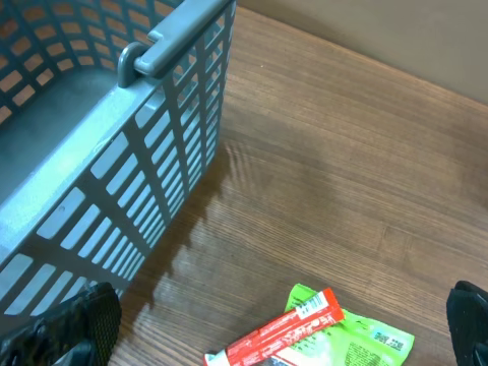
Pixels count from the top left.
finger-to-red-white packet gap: 26 cm
